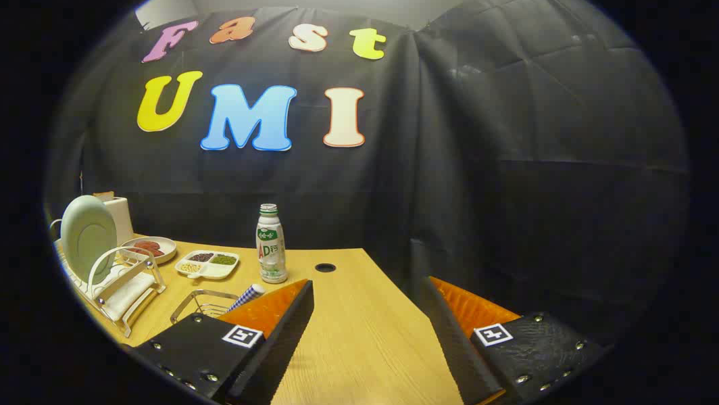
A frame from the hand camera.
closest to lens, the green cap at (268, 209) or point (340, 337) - Point (340, 337).
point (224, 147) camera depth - 71.0 cm.
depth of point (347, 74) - 86.9 cm.
